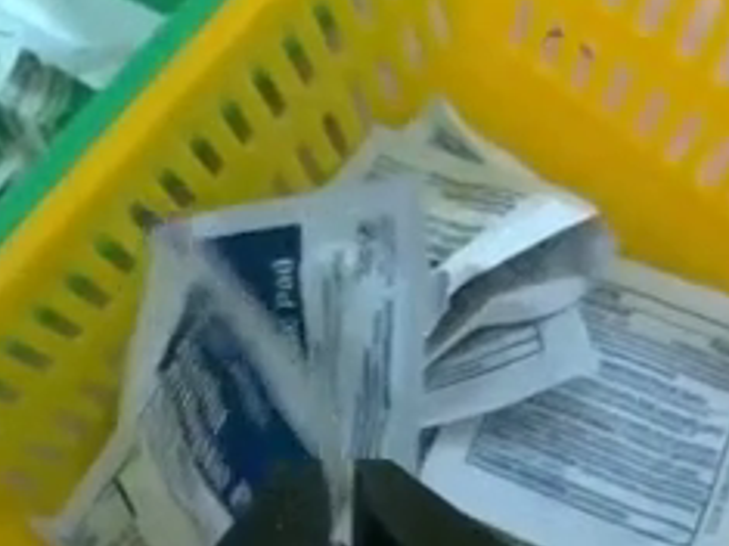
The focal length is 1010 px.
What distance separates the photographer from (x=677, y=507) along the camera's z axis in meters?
0.149

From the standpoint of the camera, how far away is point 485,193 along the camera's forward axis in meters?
0.170

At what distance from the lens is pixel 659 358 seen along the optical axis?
160mm

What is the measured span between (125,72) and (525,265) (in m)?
0.067

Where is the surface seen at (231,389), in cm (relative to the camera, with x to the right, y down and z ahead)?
(-1.8, 1.6, 13.4)

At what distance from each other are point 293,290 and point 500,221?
3.9 cm

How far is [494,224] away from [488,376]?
23 millimetres

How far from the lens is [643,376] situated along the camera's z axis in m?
0.159

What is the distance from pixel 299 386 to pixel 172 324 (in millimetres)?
20

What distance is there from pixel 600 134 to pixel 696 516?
0.241ft

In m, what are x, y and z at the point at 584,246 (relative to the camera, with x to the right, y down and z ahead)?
(0.034, -0.004, 0.163)

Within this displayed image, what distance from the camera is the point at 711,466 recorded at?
0.498 feet

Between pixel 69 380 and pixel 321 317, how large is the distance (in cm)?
5.6

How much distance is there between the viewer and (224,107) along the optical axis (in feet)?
0.510

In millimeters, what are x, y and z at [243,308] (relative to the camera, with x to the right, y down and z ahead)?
(-17, 5, 136)

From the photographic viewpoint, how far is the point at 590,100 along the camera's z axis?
0.188m

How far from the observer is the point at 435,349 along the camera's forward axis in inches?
6.03

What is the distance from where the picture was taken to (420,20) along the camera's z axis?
0.603 feet
